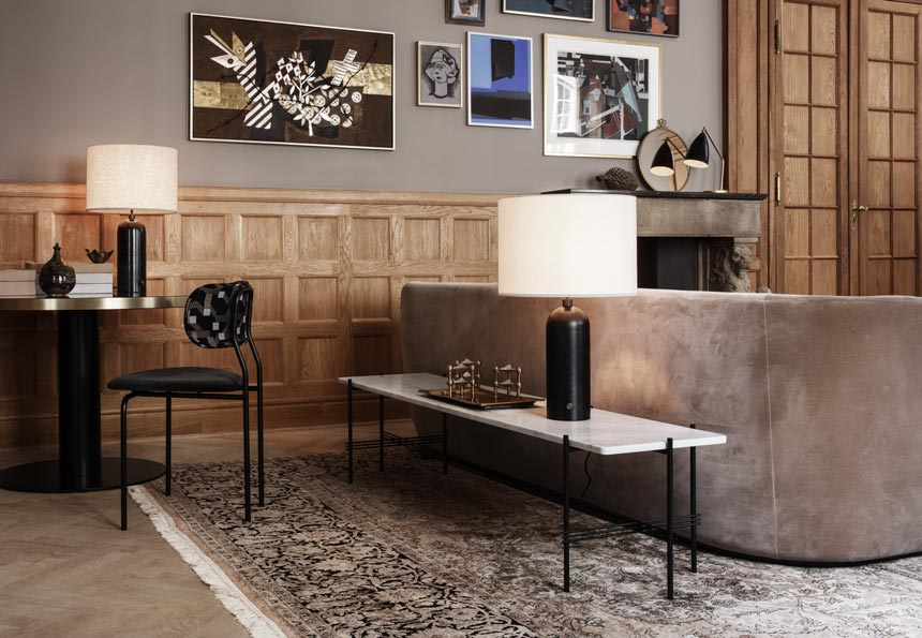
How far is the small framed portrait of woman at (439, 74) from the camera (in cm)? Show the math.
Opposite edges: (439, 42), (439, 107)
True span: about 35.7 cm
Apparent span = 107 - 42 = 65 px
Focal length: about 1000 px
Distance from the camera = focal length * true span / apparent span = 1000 * 35.7 / 65 = 549.2 cm
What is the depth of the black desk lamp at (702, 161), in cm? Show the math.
Opposite edges: (685, 155), (726, 191)
True span: about 31.3 cm
Apparent span = sqrt((726 - 685)^2 + (191 - 155)^2) = 55 px
Distance from the camera = focal length * true span / apparent span = 1000 * 31.3 / 55 = 569.1 cm
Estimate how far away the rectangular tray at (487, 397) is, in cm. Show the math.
Opposite edges: (429, 398), (537, 398)
True span: about 34.3 cm
Apparent span = 537 - 429 = 108 px
Distance from the camera = focal length * true span / apparent span = 1000 * 34.3 / 108 = 317.6 cm
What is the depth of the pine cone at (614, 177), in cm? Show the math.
Opposite edges: (595, 178), (638, 180)
True span: about 25.2 cm
Apparent span = sqrt((638 - 595)^2 + (180 - 178)^2) = 43 px
Distance from the camera = focal length * true span / apparent span = 1000 * 25.2 / 43 = 586.0 cm
